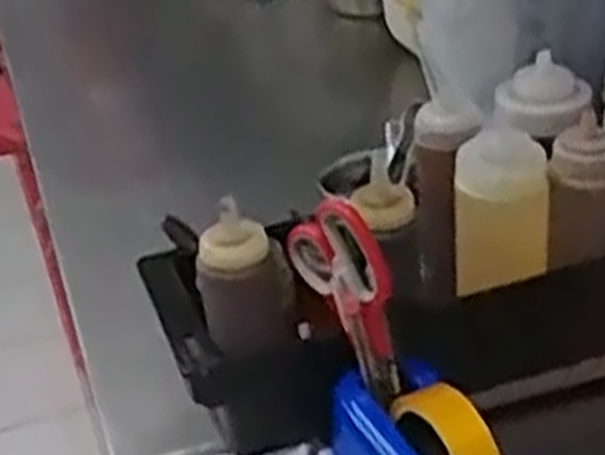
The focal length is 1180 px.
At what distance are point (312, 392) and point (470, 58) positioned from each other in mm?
281

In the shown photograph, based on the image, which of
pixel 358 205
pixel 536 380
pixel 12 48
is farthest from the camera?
pixel 12 48

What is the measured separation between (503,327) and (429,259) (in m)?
0.073

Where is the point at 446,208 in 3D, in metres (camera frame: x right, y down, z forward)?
(0.097, -0.013, 0.793)

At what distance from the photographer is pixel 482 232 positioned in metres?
0.788

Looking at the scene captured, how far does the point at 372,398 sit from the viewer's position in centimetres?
73.0

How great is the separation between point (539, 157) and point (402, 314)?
0.138 m

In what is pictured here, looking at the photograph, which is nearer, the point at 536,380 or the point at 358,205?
the point at 358,205

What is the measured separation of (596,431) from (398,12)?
2.365 feet

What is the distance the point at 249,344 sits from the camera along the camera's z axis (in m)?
0.746

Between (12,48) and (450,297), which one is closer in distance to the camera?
(450,297)

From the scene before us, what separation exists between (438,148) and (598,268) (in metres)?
0.139

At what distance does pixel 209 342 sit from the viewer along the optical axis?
0.748m

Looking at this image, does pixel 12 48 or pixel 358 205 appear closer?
pixel 358 205

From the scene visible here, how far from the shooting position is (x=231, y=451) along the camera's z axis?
77.5 cm

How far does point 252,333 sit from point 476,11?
0.309m

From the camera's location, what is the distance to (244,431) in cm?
77.4

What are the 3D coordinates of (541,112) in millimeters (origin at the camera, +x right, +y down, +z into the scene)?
(164, -79, 812)

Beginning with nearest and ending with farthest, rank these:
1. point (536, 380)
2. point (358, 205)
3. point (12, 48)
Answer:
point (358, 205) → point (536, 380) → point (12, 48)

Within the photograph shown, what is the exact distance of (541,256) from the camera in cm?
79.2

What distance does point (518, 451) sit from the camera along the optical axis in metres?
0.808

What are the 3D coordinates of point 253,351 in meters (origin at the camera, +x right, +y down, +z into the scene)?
(-0.031, 0.079, 0.750)

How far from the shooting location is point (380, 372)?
0.728 meters
